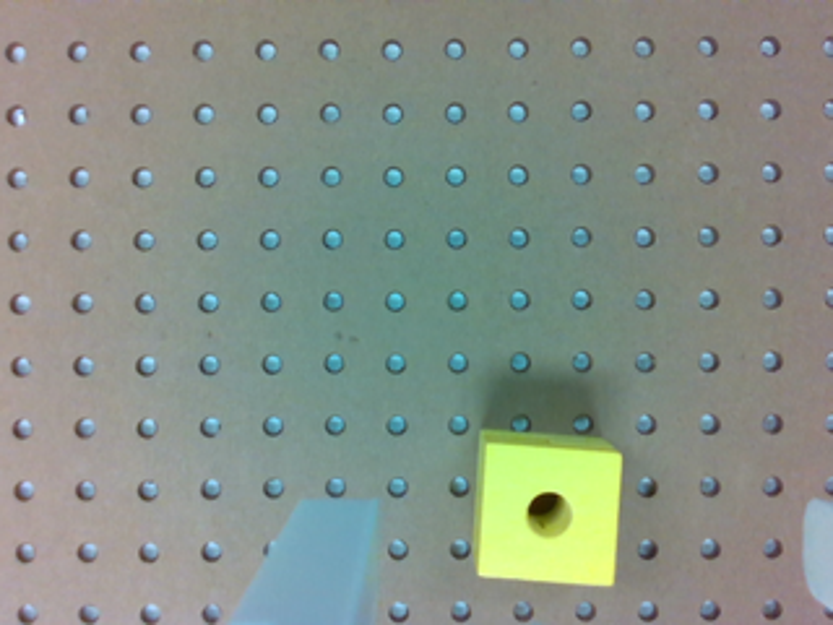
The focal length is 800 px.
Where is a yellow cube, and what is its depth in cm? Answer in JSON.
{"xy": [547, 488], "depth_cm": 29.4}
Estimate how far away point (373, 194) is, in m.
0.323
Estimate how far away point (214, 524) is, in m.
0.326
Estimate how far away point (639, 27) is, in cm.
32.2
